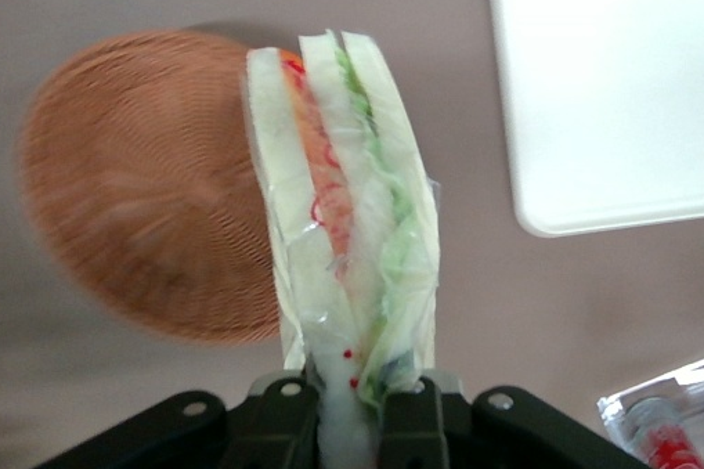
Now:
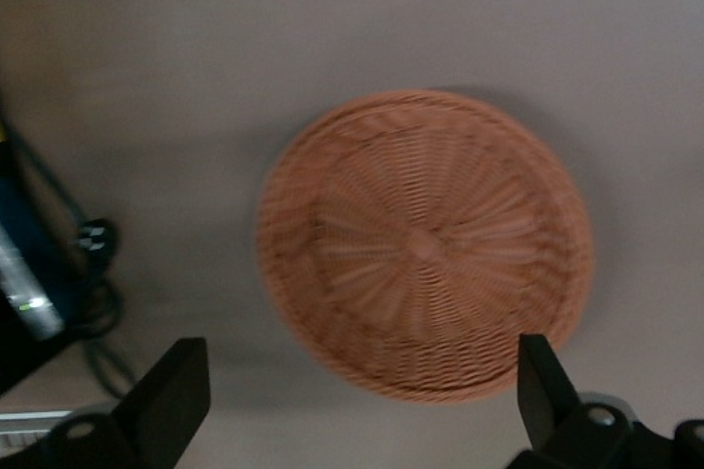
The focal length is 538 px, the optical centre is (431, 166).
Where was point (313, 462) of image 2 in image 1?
hidden
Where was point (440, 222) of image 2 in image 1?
[219, 164]
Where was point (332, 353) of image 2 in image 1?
[138, 308]
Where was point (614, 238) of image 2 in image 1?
hidden
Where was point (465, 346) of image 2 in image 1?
[270, 283]
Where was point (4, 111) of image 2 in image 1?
out of view
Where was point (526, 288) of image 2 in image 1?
hidden
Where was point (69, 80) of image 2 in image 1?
out of view
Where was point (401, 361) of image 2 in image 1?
[210, 306]
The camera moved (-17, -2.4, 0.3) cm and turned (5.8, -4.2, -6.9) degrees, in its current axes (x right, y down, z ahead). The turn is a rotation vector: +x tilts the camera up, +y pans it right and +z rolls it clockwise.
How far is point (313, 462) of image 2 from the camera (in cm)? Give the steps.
In image 1: hidden, so can't triangulate
Depth: about 61.7 cm
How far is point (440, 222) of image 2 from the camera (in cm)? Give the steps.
In image 1: (219, 164)
Lens distortion: small
With the camera's turn undone = (219, 164) rotated by (-5.8, 4.2, 6.9) degrees = (261, 195)
Parallax in x = 261 - 440 = -179 px
Pixels from centre = 261 - 431 = -170 px
Depth = (focal length * move right - pixels from centre * move ahead) / parallax = (538 * (-17) - (-170) * 0.3) / (-179) = (-9146 - (-51)) / (-179) = -9095 / (-179) = 50.8 cm
